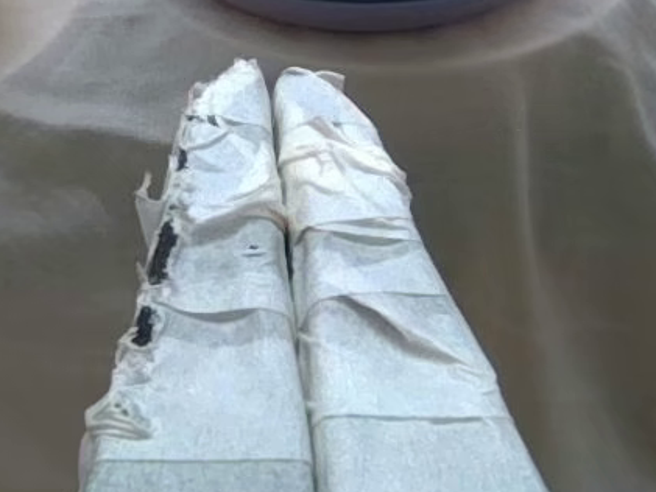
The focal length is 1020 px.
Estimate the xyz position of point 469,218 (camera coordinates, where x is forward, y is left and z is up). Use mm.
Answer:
(421, -55, 12)

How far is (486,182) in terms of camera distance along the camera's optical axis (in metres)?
0.416

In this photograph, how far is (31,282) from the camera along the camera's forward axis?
38.4 centimetres

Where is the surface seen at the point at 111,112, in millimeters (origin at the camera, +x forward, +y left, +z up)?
(388, 85, 52)

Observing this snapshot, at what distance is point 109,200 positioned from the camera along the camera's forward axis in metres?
0.387

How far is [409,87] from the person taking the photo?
398 mm

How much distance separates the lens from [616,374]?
0.483m

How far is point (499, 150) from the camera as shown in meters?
0.413

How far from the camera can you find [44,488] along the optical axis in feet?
1.391

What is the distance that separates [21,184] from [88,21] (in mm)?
82

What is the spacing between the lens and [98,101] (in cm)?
39.0

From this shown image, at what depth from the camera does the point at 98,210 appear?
387 mm

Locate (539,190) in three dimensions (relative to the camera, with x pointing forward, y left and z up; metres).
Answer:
(0.427, -0.084, 0.024)
